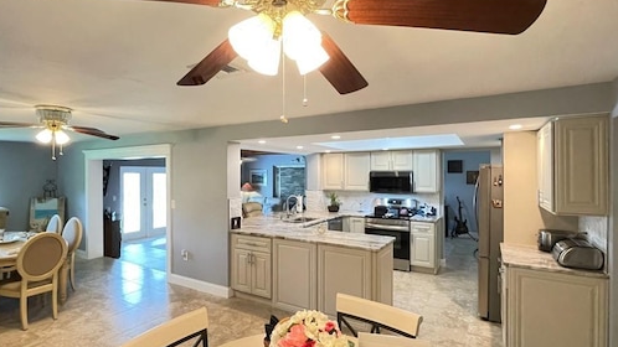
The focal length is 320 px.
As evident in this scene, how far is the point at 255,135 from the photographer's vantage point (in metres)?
3.86

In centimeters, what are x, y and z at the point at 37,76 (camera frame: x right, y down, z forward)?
(-180, -64, 197)

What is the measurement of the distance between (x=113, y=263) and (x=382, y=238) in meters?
4.77

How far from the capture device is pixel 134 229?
7565mm

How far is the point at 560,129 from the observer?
2.62 metres

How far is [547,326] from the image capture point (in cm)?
263

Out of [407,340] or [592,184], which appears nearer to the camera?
[407,340]

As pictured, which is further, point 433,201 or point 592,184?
point 433,201

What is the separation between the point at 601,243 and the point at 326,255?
7.26ft

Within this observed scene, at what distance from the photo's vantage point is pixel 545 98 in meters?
2.58

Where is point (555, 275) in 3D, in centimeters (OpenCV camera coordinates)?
(183, 77, 260)

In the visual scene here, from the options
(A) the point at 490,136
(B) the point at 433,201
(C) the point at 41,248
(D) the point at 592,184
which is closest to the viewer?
(D) the point at 592,184

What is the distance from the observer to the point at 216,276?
415 centimetres

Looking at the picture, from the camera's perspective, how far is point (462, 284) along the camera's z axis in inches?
189

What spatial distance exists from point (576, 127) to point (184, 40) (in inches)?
109

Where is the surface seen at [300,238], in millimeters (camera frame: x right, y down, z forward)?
(-112, 739, 3643)

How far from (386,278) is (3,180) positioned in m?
6.88

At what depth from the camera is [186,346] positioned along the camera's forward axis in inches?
112

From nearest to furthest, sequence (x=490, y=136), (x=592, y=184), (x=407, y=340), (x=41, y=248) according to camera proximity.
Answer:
(x=407, y=340) → (x=592, y=184) → (x=41, y=248) → (x=490, y=136)

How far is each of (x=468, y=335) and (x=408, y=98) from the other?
7.83ft

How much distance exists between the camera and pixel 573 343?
101 inches

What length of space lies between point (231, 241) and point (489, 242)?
117 inches
